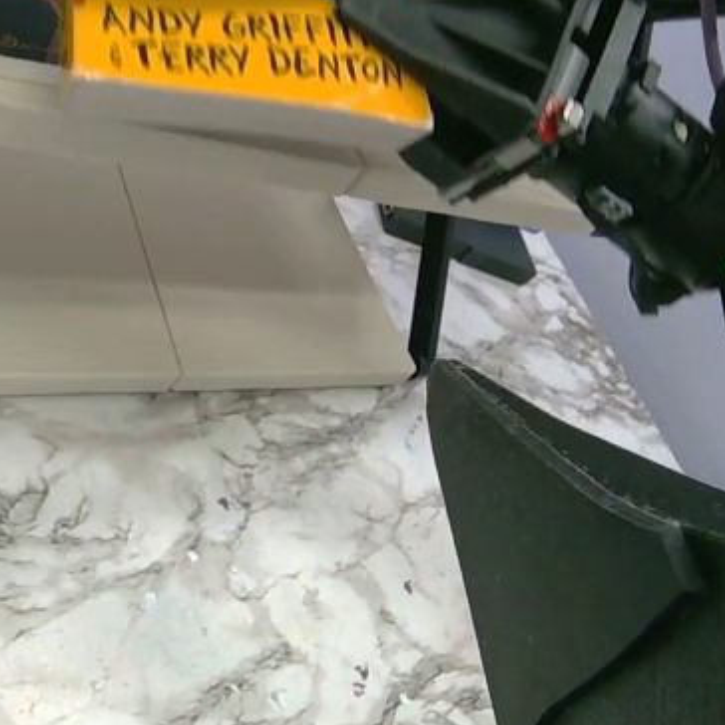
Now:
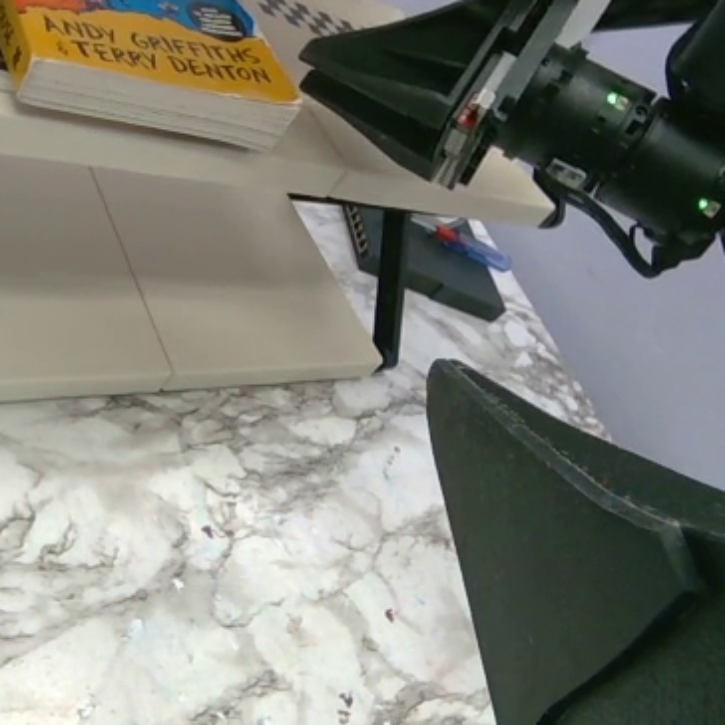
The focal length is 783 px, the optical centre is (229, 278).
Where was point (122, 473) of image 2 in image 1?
[137, 444]
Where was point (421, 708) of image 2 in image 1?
[438, 680]
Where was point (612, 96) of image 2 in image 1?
moved
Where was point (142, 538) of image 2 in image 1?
[157, 511]
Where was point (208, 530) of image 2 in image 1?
[224, 502]
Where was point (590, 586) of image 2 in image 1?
on the gripper
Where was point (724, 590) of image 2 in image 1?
on the gripper
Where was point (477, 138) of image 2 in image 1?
moved
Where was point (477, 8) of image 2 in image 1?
moved
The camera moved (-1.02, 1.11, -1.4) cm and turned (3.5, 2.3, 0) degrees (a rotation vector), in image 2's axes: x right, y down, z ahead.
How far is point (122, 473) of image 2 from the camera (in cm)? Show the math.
In image 1: (137, 444)
Lens distortion: small
With the camera's turn undone = (137, 444) rotated by (-3.5, -2.3, 0) degrees = (103, 496)
Shift in y = 496 − 473 = 23 px
Pixels from centre = 496 − 278 = 218 px
Depth = (focal length × move down − pixels from centre × move ahead) / shift = (783 × 1.11 − 218 × (-1.4)) / 23 = (869.13 − (-305.2)) / 23 = 1174.33 / 23 = 51.1 cm
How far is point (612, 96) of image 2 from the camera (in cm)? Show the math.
In image 1: it moved, so can't triangulate
Estimated depth ≈ 34.9 cm
